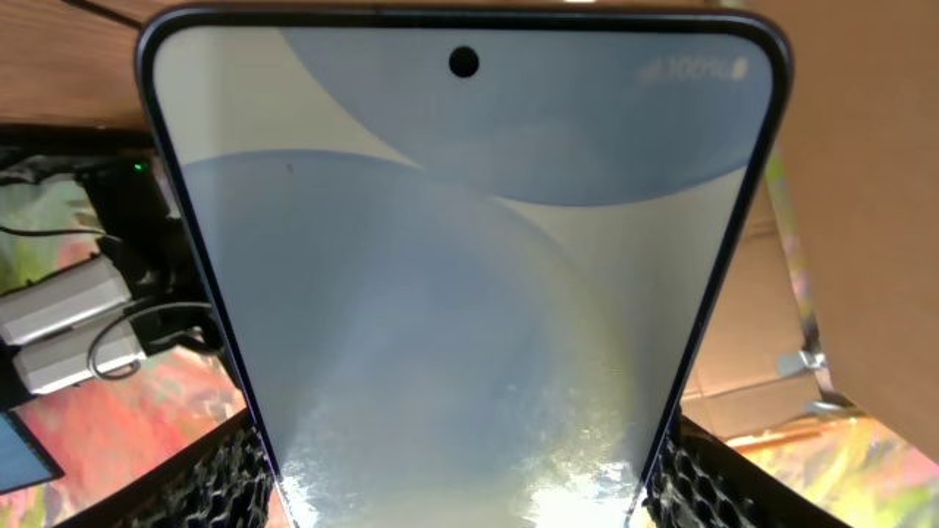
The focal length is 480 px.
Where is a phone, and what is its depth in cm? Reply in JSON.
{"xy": [464, 175], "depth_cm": 6.0}
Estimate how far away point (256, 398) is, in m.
0.079
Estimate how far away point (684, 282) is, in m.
0.068
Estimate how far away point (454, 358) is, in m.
0.074
